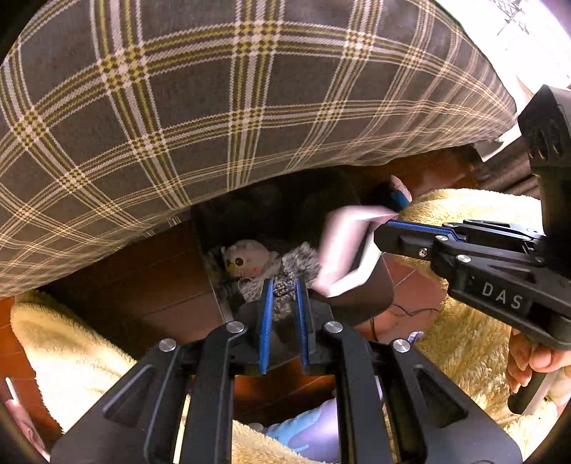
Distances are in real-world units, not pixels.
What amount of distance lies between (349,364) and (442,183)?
808mm

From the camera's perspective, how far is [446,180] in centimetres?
64.0

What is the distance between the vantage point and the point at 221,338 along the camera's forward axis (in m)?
0.07

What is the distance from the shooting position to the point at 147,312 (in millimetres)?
335

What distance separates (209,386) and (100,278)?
45.5 centimetres

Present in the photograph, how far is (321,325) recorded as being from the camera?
8.2cm

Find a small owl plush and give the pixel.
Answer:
(246, 262)

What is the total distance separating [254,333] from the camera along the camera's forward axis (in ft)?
0.26

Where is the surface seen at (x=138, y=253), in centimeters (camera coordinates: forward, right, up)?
(35.9, -28.8, -4.6)

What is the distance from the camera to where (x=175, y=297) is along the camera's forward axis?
1.173 ft

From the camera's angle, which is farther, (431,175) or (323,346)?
(431,175)

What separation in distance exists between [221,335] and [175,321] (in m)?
0.35

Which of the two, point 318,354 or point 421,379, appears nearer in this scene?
point 421,379

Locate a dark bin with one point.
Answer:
[357,299]

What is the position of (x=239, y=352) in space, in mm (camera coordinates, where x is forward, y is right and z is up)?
(68, -17, -43)

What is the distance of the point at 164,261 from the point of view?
14.50 inches

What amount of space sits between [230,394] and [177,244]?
388 mm

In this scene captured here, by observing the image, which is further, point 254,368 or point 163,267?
point 163,267

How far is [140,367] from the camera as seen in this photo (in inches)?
1.91
